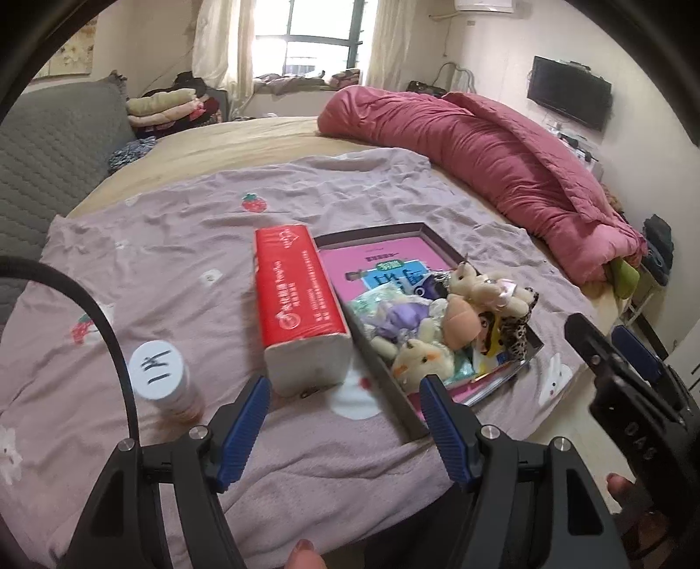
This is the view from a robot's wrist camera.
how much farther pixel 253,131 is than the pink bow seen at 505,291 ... 81.1 cm
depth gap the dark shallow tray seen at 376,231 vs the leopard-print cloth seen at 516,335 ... 16.3 cm
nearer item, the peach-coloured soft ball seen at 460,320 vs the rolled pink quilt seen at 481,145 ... The peach-coloured soft ball
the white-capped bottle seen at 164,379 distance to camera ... 15.8 cm
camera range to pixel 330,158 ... 67.3 cm
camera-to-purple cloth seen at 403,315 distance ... 25.8 cm
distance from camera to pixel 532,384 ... 28.5 cm
